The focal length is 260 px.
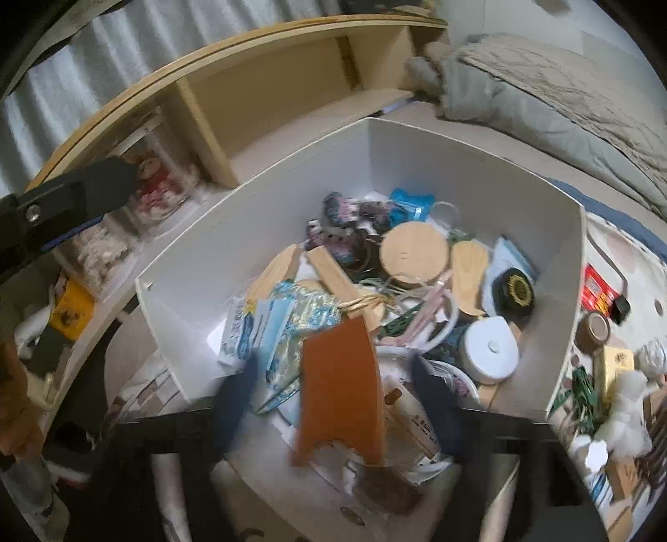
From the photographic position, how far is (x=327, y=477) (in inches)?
6.16

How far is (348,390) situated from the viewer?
0.132 metres

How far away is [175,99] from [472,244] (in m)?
0.509

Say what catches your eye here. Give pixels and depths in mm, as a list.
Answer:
- white box [480,167]: 210 mm

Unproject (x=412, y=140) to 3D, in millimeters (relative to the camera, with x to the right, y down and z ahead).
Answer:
(86, -164, 246)

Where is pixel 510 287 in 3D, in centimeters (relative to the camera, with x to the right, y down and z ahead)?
(15.8, 0.1, 19.3)

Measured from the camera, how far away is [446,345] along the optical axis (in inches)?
6.90

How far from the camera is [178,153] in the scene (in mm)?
375

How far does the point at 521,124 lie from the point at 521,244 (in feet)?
1.405

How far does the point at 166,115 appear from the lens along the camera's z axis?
1.081 ft

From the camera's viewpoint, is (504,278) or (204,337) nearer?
(504,278)

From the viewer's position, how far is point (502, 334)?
169 millimetres

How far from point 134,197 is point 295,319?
18.99 inches

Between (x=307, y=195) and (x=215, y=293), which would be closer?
(x=215, y=293)

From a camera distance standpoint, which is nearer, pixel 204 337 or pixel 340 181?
pixel 204 337

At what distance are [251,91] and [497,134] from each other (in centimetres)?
64.6

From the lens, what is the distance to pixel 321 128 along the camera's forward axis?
0.536m

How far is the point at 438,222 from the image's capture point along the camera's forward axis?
0.285m
